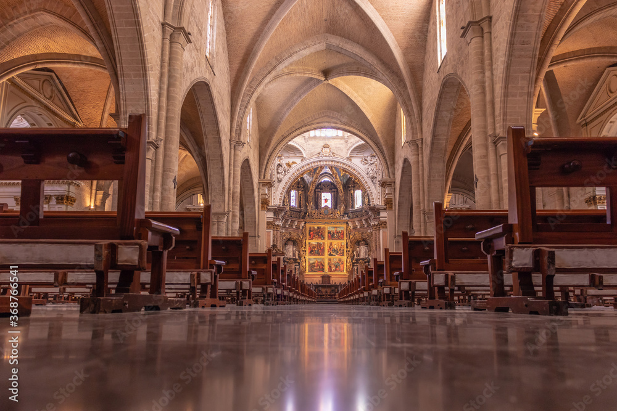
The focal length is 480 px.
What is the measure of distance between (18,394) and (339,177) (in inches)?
1183

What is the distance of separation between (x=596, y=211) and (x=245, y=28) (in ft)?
39.7

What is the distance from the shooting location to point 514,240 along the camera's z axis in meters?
3.59

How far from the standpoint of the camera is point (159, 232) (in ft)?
11.8

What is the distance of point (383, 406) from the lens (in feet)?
2.10

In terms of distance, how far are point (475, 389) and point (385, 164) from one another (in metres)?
21.2

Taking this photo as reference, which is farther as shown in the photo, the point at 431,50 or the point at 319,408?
the point at 431,50

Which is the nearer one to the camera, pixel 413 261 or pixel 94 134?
pixel 94 134

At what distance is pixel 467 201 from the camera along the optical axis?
26.1m

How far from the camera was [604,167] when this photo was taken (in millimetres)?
3551

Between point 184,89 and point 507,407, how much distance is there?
10.3 m

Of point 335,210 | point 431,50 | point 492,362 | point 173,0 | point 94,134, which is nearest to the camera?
point 492,362

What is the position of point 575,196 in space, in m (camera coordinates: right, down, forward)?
(7.90, -0.26, 14.09)

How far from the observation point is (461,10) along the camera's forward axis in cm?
1066

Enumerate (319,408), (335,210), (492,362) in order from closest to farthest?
1. (319,408)
2. (492,362)
3. (335,210)

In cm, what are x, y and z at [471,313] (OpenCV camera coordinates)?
(124, 82, 363)

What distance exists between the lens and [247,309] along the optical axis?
4.79 metres

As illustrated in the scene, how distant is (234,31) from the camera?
14570mm

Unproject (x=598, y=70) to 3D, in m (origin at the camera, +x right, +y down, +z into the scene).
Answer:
(8.49, -3.95, 13.96)

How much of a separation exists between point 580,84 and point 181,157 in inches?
640

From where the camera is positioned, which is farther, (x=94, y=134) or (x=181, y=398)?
(x=94, y=134)

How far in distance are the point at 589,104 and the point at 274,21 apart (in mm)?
9873

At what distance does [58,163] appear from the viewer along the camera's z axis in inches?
128
